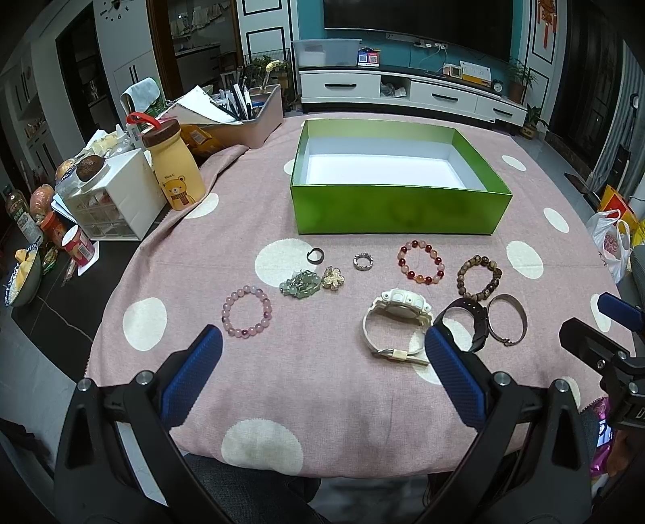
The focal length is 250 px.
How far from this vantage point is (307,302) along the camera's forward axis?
0.814 ft

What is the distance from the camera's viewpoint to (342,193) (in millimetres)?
254

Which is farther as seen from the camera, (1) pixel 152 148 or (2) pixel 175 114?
(2) pixel 175 114

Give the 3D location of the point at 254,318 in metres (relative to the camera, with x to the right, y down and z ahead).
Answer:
(-0.068, 0.063, 0.238)

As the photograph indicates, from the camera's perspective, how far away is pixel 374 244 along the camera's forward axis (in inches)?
11.56

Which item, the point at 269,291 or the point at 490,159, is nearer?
the point at 269,291

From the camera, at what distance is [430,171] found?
39.0 cm

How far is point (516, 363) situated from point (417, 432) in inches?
5.14

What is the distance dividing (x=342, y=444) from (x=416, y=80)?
2.073m

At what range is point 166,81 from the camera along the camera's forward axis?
5.387 feet

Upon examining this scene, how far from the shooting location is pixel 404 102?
62.59 inches

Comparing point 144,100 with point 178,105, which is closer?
point 178,105

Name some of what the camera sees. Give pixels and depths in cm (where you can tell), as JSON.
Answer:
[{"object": "green box", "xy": [399, 211], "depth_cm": 27.1}, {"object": "gold flower brooch", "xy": [333, 277], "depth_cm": 25.1}, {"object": "pink tablecloth", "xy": [331, 383], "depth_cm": 19.6}, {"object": "green charm", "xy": [300, 284], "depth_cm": 25.2}, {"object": "red bead bracelet", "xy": [421, 266]}, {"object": "pink bead bracelet", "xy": [247, 311]}]

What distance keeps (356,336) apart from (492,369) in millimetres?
148

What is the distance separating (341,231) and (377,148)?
0.214m

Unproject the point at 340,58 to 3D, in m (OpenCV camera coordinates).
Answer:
(0.133, -1.443, 1.388)

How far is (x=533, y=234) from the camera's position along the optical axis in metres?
0.293

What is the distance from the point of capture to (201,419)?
17.0cm
